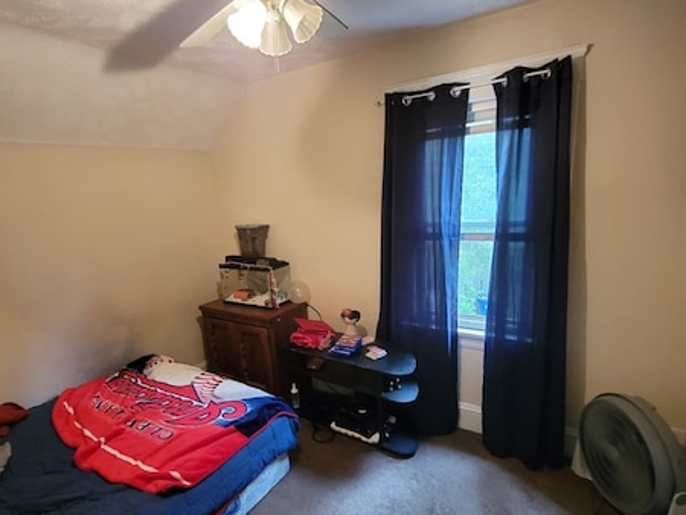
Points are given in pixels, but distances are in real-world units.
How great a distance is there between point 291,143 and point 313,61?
0.53 m

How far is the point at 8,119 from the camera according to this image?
1.99 meters

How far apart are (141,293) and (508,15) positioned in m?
2.84

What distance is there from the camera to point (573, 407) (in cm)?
220

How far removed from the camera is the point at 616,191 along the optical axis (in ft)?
6.48

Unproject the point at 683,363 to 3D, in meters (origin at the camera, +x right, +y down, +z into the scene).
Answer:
(1.58, 0.51, 1.95)

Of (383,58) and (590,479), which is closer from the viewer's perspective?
(590,479)

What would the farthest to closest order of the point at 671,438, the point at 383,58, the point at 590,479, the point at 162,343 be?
the point at 162,343 > the point at 383,58 > the point at 590,479 > the point at 671,438

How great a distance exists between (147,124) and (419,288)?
215 cm

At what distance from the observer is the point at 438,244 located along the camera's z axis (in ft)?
7.53

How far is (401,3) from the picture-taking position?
1890 mm

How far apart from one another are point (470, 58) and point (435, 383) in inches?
72.1

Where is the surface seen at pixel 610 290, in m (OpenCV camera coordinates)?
(1.30, 0.17, 2.04)

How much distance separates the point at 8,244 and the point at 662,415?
3.60 meters

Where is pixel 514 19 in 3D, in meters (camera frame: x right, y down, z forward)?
(0.83, -1.17, 2.07)

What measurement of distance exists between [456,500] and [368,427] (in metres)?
0.62

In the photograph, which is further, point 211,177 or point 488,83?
point 211,177

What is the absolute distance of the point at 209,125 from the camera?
304 cm

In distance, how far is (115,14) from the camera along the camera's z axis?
1.67 meters

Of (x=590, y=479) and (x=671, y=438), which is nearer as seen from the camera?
(x=671, y=438)

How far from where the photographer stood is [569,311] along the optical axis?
213cm

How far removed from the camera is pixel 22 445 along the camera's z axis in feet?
5.93

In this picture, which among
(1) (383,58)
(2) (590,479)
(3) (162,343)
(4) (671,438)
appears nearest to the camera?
(4) (671,438)
